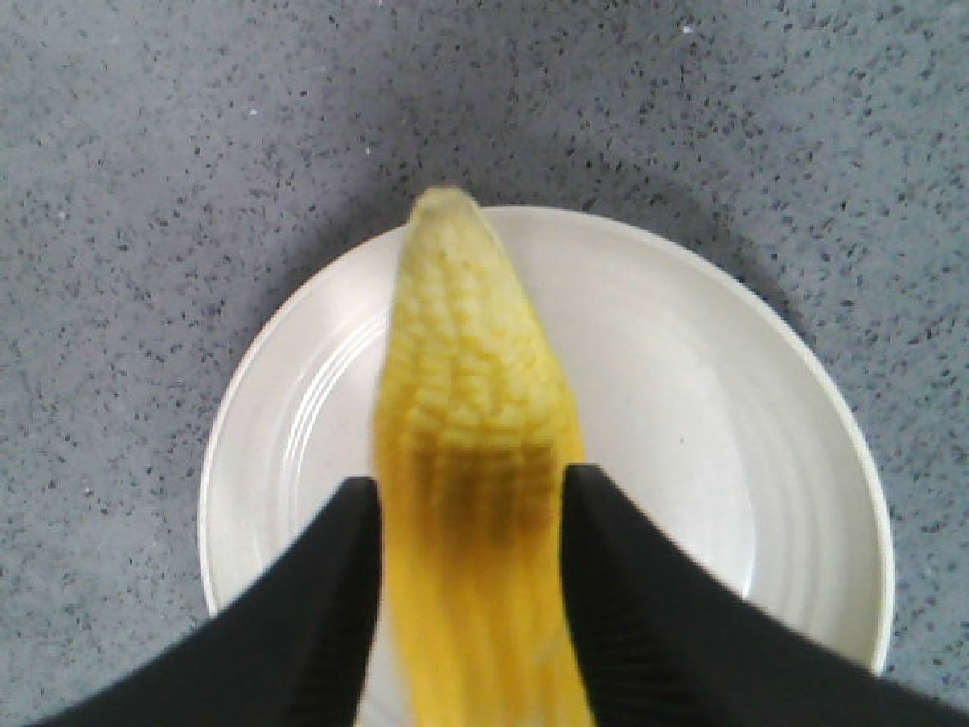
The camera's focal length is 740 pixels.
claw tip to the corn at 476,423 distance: 0.7 inches.
